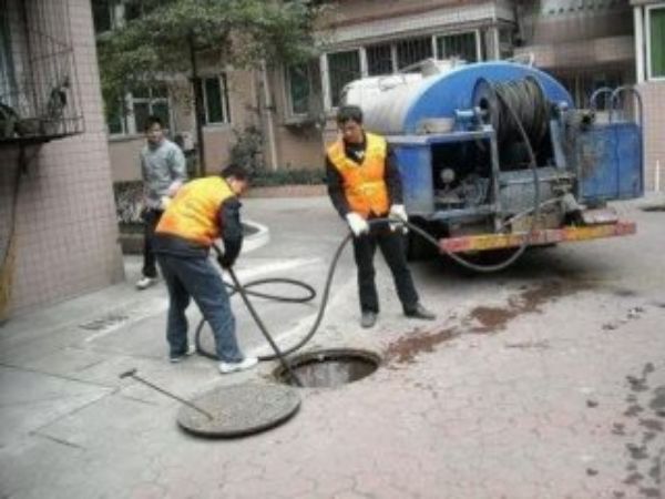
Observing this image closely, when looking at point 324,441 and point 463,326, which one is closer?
point 324,441

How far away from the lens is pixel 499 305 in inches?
289

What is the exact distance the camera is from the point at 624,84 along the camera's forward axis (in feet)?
48.5

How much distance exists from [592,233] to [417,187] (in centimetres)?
159

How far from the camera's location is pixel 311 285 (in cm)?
862

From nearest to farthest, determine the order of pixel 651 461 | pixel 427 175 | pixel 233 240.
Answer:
pixel 651 461
pixel 233 240
pixel 427 175

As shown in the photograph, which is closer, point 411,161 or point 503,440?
point 503,440

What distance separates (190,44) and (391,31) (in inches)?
190

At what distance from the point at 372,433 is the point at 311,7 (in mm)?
13029

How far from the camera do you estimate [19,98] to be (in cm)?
852

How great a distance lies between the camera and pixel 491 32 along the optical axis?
631 inches

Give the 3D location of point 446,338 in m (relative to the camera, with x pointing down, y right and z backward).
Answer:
(0.66, 0.84, -6.55)

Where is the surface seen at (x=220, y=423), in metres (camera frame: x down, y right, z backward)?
(1.03, -0.67, -5.22)

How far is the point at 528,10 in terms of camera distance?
16.3 m

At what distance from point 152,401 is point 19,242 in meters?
3.35

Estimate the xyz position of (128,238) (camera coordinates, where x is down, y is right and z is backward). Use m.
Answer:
(-0.14, -2.69, -11.61)

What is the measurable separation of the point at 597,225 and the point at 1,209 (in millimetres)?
5466

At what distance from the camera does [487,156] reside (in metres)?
8.02

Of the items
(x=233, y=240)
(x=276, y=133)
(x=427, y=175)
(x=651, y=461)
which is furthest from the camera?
(x=276, y=133)

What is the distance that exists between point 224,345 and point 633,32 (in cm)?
1099

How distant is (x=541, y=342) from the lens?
247 inches

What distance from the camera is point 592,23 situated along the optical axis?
15.1m

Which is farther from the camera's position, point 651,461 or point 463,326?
point 463,326
